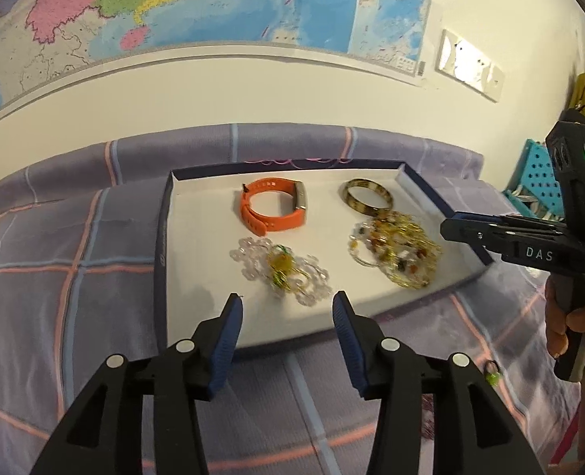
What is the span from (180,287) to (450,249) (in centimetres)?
27.4

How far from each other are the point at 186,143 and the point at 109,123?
118 millimetres

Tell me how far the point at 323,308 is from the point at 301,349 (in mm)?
36

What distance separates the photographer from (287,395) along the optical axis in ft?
0.418

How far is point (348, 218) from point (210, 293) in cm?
15.4

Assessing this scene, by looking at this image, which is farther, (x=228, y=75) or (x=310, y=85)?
(x=310, y=85)

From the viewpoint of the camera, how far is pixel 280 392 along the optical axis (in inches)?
5.06

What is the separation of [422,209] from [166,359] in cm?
31.3

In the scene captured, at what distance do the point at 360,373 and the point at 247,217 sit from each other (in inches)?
6.65

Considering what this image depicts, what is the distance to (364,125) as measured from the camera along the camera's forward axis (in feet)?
1.158

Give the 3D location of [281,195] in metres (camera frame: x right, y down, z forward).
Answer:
(-0.012, -0.044, 0.255)

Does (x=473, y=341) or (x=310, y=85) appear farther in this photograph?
(x=310, y=85)

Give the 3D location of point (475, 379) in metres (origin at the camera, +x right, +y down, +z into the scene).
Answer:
(0.055, 0.042, 0.049)

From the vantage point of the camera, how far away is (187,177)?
0.233 metres

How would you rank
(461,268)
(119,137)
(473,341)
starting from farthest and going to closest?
(119,137), (461,268), (473,341)

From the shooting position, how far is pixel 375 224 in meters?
0.231

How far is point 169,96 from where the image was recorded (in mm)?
242

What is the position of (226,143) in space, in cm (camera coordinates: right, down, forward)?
(-8.4, -12.0, 29.1)

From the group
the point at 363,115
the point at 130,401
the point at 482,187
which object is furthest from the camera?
the point at 482,187

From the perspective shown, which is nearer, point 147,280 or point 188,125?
point 147,280

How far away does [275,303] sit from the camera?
17.1cm

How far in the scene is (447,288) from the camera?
16.7cm

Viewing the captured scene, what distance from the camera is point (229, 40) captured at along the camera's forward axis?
0.710 ft
